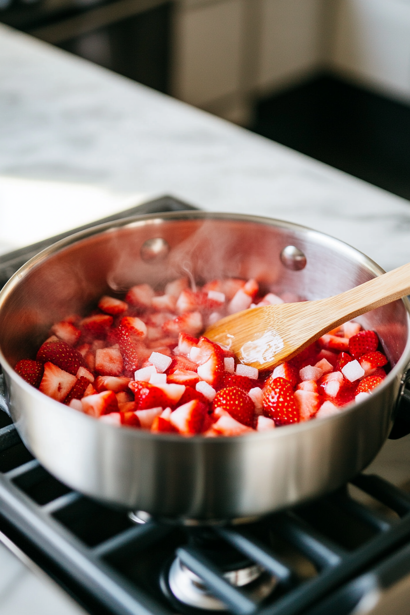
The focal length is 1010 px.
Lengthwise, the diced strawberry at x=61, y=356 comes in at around 3.0 cm.
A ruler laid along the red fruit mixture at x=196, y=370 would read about 22.1 cm.
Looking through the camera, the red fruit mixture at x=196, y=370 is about 61.3 cm away.
